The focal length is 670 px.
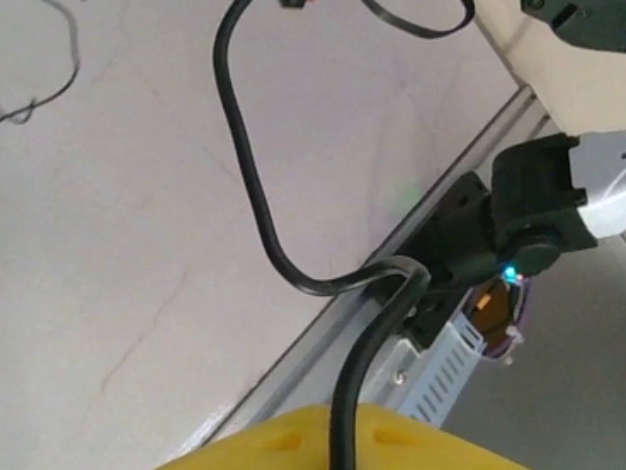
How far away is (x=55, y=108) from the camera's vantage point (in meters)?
0.41

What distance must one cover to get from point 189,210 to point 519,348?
1.122 feet

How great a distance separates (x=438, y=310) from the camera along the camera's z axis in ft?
1.80

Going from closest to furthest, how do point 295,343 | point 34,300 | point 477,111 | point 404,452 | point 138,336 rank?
point 404,452
point 34,300
point 138,336
point 295,343
point 477,111

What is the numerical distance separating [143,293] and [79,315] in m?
0.04

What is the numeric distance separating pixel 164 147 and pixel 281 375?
17.0 cm

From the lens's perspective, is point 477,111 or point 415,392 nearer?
point 415,392

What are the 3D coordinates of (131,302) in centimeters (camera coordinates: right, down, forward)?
(-10.7, 3.9, 40.0)

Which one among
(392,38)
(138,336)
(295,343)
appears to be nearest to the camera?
(138,336)

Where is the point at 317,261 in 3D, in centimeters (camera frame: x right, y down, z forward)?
(0.3, 1.9, 49.9)

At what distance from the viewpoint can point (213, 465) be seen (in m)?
0.08

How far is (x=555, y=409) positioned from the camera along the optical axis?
2.029ft

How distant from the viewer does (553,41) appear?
75.1 cm

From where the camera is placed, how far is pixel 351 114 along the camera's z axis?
1.880ft

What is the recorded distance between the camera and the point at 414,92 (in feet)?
2.10

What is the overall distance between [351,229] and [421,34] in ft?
0.86

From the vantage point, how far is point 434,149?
633mm

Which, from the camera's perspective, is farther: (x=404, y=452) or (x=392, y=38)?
(x=392, y=38)

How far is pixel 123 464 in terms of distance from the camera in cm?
37.0

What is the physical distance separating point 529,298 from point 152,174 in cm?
39.1

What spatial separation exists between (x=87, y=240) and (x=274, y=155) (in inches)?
6.47

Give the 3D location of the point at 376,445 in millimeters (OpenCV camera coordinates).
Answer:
(7, 24, 80)

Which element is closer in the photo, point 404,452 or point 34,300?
point 404,452
